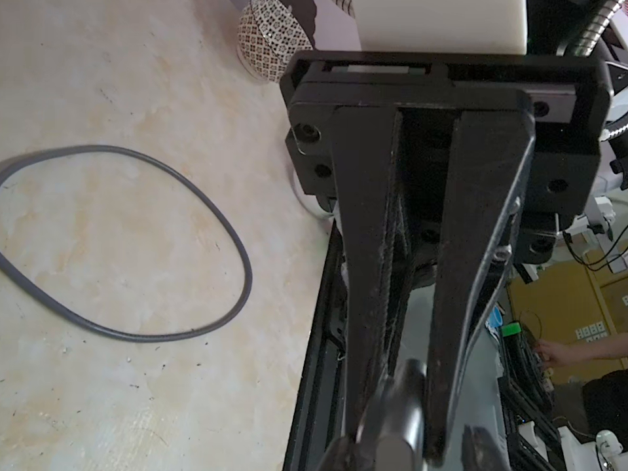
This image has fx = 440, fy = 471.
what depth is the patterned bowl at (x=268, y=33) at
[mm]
546
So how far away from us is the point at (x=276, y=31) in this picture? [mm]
569
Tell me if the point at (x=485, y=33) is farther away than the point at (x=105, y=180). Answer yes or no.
No
